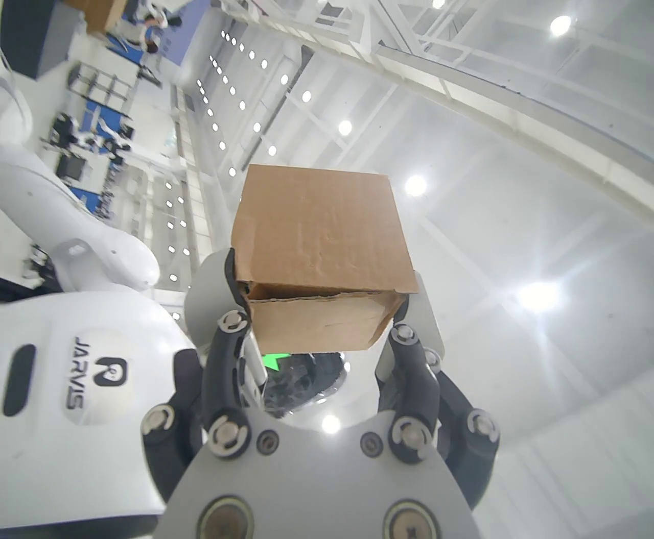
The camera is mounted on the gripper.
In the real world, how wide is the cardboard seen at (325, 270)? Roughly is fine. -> 0.08 meters
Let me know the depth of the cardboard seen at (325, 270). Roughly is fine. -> 0.10 meters
